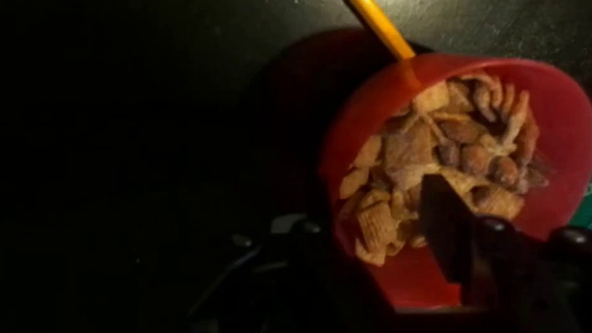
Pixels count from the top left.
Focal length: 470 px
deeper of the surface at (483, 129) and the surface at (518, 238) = surface at (483, 129)
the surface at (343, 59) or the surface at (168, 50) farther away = surface at (343, 59)
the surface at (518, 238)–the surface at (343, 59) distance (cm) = 11.0
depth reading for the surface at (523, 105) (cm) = 18.9
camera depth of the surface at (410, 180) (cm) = 20.1
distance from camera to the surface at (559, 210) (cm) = 21.1
